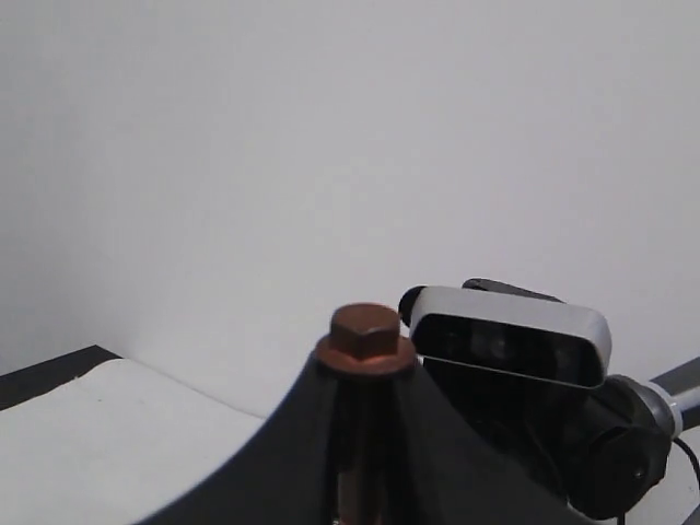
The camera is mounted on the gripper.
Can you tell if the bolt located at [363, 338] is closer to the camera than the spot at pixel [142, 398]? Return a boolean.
true
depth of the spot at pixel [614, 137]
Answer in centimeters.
About 56.1 cm.
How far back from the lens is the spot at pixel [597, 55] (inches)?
Roughly 21.7 in from the viewpoint.
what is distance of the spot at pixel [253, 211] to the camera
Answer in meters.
The camera is 0.715 m from the spot at pixel [253, 211].
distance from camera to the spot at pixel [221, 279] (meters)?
Maybe 0.754 m.
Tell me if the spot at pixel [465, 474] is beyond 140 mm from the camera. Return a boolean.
false
